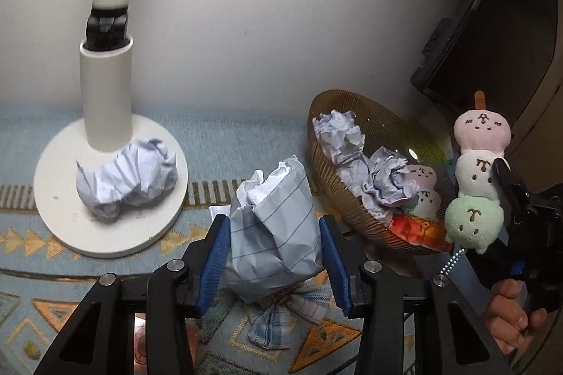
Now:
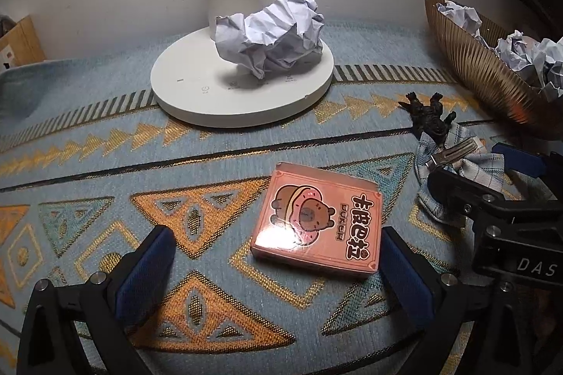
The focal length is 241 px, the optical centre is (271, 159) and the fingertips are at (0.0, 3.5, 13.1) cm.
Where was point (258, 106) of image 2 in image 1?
[111, 245]
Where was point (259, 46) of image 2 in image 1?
[107, 204]
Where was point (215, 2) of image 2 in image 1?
[88, 114]
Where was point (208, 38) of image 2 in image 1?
[85, 142]
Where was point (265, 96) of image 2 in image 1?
[116, 237]
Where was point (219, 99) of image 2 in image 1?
[82, 233]
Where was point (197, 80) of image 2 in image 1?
[68, 202]
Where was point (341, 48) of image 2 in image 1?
[207, 155]
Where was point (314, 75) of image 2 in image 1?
[163, 210]
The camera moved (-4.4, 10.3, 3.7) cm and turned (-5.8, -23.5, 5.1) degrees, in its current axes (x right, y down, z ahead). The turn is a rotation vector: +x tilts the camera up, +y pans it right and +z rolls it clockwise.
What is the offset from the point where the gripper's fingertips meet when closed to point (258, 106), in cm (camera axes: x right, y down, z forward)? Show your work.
In image 1: (111, 245)
Lens distortion: too large to triangulate
Depth by eye ≈ 17.7 cm
Right of the camera = (x - centre x) * depth / focal length = (258 - 271) * 17.7 / 241 = -1.0 cm
Down from the camera = (y - centre y) * depth / focal length = (106 - 159) * 17.7 / 241 = -3.9 cm
Offset = (right, down, depth) - fingertips = (-1.0, -3.9, 17.7) - (0.0, 3.5, 13.1) = (-1.0, -7.4, 4.6) cm
Between the fingers? no
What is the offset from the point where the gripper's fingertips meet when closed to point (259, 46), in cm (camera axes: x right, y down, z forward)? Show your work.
In image 1: (107, 204)
Lens distortion: too large to triangulate
Depth by eye ≈ 15.5 cm
Right of the camera ≈ -0.8 cm
Down from the camera ≈ -7.9 cm
Offset = (right, down, depth) - fingertips = (-0.8, -7.9, 15.5) - (0.0, 3.5, 13.1) = (-0.8, -11.4, 2.4) cm
Between the fingers? no
